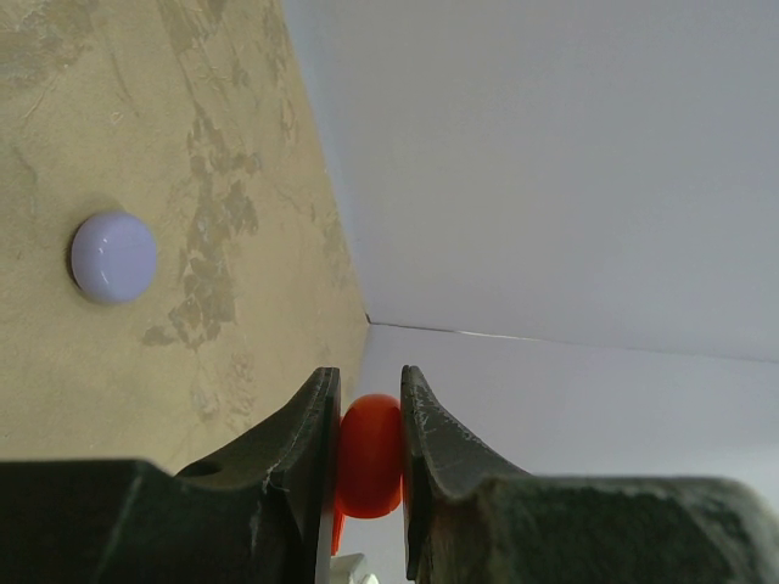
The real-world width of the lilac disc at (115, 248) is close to 43 millimeters.
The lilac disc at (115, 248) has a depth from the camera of 242 millimeters.
